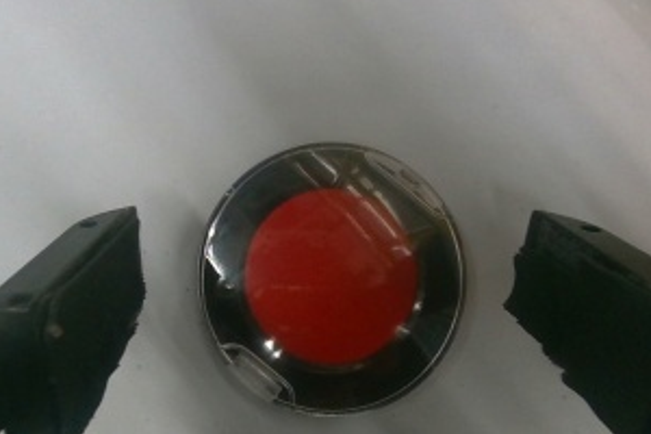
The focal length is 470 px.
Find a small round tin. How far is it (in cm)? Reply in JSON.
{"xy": [333, 276], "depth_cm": 10.7}
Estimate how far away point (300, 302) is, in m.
0.11
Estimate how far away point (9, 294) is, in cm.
6.2
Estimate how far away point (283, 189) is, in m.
0.11
